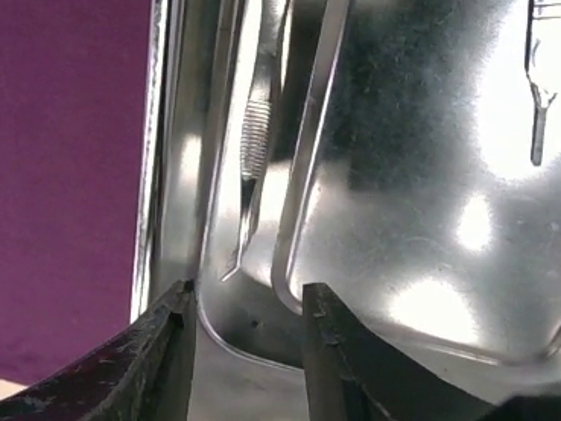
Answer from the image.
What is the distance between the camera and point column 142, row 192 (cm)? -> About 14.1 centimeters
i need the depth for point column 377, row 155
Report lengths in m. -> About 0.171 meters
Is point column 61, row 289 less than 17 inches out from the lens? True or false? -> True
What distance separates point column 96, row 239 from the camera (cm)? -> About 20.3 centimeters
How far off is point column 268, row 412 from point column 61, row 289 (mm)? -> About 87 millimeters
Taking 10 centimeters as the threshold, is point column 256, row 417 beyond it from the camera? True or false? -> True
